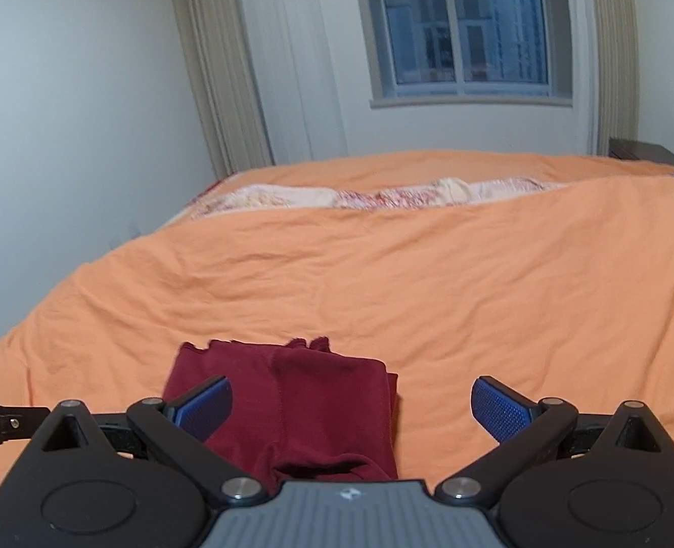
[request] Pick the nearer of the spot at pixel [448, 118] and the spot at pixel [659, 272].
[reply] The spot at pixel [659, 272].
[request] Pick the nearer of the spot at pixel [588, 86] and the spot at pixel [159, 136].
[reply] The spot at pixel [588, 86].
[request] Pick the nearer of the spot at pixel [343, 24] and the spot at pixel [61, 442].
[reply] The spot at pixel [61, 442].
[request] The spot at pixel [659, 272] to the spot at pixel [61, 442], how far in metres?
[reply] 0.64 meters.
